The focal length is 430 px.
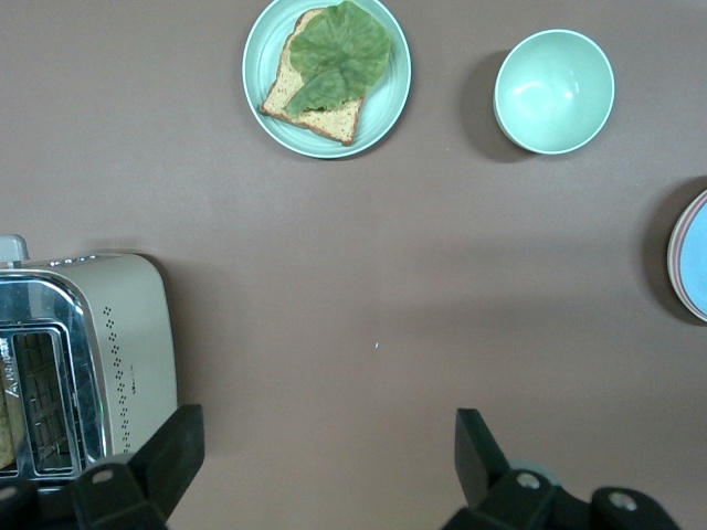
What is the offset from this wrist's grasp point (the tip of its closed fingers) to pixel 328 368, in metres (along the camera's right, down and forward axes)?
(-0.028, 0.070, 0.410)

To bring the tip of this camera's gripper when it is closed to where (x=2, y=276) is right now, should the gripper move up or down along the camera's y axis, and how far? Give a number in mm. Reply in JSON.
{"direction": "up", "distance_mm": 56}

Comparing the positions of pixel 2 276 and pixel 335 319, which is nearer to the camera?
pixel 2 276

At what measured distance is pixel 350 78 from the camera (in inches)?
19.55

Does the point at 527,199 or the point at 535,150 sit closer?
the point at 535,150

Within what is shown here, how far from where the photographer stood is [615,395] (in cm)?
58.0

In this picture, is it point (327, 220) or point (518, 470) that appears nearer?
point (518, 470)

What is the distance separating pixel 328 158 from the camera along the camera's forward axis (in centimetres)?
53.7

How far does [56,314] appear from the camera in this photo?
386mm

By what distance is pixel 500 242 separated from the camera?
552 mm

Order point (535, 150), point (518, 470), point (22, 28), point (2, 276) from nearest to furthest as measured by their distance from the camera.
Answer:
1. point (518, 470)
2. point (2, 276)
3. point (535, 150)
4. point (22, 28)

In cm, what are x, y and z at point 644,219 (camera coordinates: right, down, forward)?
(37.1, -6.5, 54.8)

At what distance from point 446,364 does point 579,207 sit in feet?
0.875

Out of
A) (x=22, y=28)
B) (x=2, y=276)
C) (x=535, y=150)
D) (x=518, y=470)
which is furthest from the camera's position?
(x=22, y=28)

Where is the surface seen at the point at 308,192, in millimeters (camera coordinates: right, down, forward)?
(-61, -98, 544)

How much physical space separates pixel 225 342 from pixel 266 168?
235mm

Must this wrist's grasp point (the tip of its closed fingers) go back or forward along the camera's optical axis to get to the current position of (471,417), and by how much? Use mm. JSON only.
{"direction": "back", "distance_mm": 25}

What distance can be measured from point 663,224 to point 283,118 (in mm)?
502

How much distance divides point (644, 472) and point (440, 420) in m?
0.299

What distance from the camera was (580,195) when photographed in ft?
1.785

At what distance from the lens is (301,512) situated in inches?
23.74

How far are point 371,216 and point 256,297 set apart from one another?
0.183 meters

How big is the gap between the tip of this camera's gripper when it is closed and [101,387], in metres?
0.332

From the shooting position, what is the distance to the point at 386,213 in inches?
21.53

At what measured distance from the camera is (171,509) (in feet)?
0.411

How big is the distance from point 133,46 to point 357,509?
677 millimetres

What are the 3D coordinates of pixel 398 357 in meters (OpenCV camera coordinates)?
(0.055, 0.117, 0.571)
